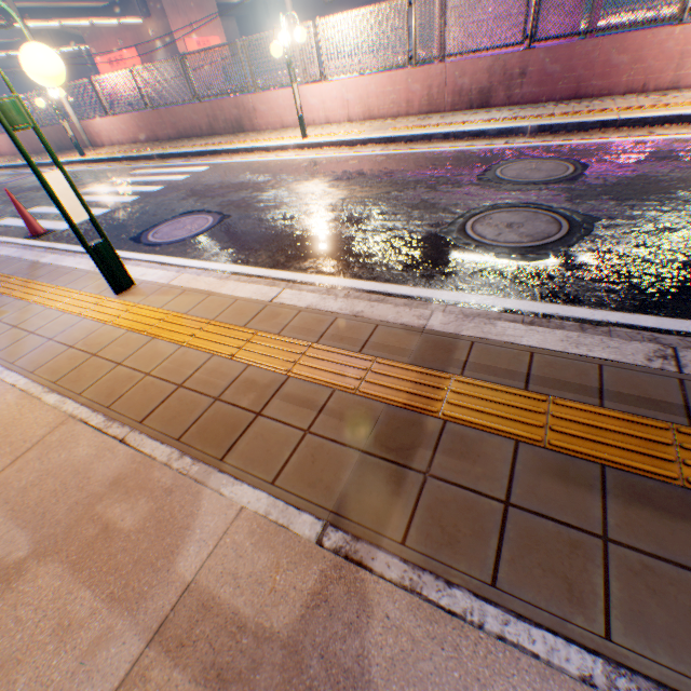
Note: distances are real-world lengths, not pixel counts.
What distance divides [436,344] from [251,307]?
5.36ft

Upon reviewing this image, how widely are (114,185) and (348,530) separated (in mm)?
11337

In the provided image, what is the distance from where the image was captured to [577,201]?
415 centimetres

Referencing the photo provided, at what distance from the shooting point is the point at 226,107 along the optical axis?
36.9 ft

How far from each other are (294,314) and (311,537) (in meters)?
1.73

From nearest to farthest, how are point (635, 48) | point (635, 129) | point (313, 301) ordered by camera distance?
point (313, 301), point (635, 129), point (635, 48)

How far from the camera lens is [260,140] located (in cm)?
998

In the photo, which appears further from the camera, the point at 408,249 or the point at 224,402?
the point at 408,249

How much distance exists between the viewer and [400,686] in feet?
3.60

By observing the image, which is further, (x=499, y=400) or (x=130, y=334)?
(x=130, y=334)

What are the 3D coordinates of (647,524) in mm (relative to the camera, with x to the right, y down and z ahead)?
(1162, 688, 1330)

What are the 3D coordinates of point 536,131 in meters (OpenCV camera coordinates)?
(3.60, -4.05, 6.52)

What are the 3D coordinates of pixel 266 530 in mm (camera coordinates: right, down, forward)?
(-352, 821, 1532)

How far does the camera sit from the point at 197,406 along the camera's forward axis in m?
2.18

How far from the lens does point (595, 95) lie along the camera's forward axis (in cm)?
726

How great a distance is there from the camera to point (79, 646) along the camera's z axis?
4.30 ft

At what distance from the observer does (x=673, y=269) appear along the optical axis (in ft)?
9.38

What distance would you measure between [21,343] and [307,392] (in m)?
2.90

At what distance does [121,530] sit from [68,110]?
60.9ft

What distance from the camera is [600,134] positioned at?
6055 mm

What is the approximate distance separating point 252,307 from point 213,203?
453 cm

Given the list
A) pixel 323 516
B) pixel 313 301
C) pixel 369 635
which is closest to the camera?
pixel 369 635

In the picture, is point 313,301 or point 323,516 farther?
point 313,301
